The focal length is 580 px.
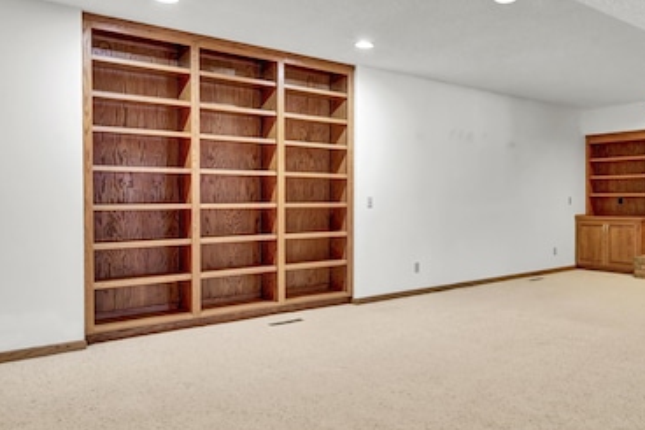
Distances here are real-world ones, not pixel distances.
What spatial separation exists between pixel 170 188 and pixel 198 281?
905 millimetres

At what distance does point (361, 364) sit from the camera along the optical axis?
13.1 ft

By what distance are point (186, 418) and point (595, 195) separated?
7.78 m

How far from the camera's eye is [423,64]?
6016 millimetres

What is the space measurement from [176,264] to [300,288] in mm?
1367

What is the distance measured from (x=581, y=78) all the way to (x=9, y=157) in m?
5.69

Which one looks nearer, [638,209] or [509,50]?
[509,50]

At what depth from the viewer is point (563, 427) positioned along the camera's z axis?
2.72 meters

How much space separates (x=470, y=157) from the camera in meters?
7.25

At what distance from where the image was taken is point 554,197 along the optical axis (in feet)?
27.5

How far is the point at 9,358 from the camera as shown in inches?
175

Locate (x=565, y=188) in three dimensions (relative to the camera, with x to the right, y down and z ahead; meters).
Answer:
(3.76, -0.41, 8.56)

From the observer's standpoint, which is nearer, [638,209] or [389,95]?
[389,95]

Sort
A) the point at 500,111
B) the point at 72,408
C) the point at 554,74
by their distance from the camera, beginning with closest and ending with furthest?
the point at 72,408 < the point at 554,74 < the point at 500,111

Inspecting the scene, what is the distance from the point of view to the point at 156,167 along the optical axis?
210 inches

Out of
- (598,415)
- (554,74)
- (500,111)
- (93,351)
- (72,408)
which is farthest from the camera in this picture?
(500,111)

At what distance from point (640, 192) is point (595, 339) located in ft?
16.8

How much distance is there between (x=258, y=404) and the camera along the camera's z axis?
329 centimetres

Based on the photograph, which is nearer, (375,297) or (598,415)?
(598,415)

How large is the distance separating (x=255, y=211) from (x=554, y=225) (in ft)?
15.7

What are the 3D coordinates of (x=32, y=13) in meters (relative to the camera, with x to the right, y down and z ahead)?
(-2.07, -1.47, 4.53)

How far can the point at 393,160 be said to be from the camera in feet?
21.4

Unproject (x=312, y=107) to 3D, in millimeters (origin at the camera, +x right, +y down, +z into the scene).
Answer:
(-83, -1164, 6369)
